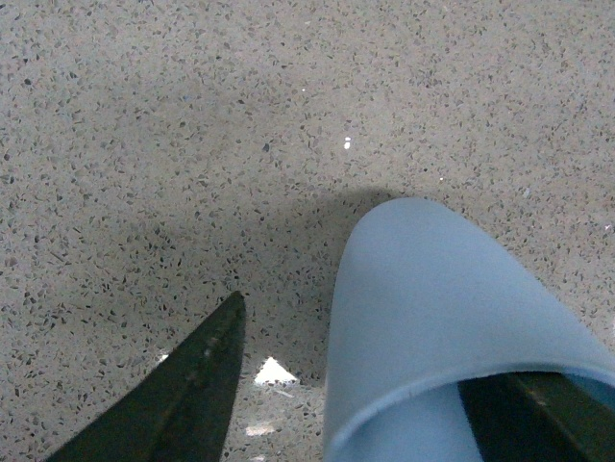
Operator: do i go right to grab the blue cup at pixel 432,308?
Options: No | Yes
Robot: Yes
